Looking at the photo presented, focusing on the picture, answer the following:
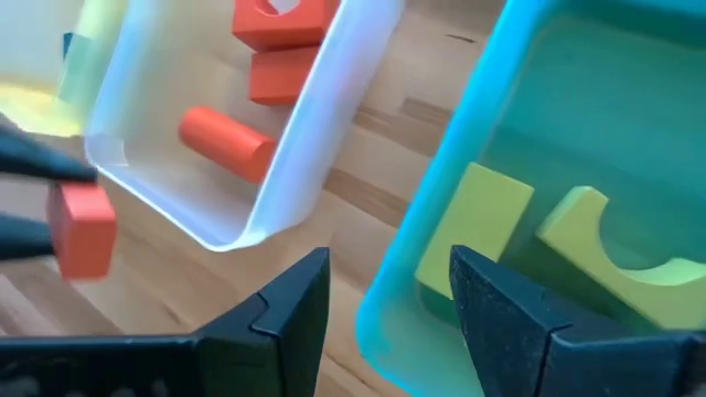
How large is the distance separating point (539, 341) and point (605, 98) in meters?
0.158

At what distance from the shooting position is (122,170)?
0.208 m

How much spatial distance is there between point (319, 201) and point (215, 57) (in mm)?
135

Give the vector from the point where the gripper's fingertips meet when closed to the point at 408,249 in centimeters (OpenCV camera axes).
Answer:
(1.1, 0.3, 4.5)

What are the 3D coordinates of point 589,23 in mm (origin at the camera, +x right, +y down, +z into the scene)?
(113, -87, 174)

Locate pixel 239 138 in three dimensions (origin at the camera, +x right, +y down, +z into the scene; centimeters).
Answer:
(-7.0, -3.7, 21.2)

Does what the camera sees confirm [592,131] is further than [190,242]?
No

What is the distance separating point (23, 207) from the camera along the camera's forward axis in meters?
0.335

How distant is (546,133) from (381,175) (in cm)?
9.0

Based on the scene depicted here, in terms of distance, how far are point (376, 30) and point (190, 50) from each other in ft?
0.522

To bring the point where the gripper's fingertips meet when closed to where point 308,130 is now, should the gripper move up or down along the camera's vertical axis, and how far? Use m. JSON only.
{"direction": "up", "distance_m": 0.052}

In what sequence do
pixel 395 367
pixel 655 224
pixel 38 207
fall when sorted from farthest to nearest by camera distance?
pixel 38 207
pixel 655 224
pixel 395 367

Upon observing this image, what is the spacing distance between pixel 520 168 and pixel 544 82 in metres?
0.045

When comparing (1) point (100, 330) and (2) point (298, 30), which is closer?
(2) point (298, 30)

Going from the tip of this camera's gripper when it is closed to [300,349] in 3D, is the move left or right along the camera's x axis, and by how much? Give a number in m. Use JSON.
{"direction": "left", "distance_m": 0.022}

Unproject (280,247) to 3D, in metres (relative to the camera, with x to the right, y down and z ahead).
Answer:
(-0.051, 0.031, 0.234)

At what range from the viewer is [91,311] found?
29.6 cm

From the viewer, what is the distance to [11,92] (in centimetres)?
27.0

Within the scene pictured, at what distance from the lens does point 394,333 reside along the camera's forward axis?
0.537ft

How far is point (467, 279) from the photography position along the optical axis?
9.1cm

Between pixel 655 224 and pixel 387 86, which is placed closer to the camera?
pixel 655 224

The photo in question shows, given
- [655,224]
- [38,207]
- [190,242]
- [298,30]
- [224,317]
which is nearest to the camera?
[224,317]

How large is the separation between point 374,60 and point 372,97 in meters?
0.021

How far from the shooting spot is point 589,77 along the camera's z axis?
0.174 metres

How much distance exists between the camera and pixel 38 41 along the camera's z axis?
29.0 cm

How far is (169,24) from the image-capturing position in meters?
0.216

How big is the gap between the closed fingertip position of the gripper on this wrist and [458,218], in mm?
66
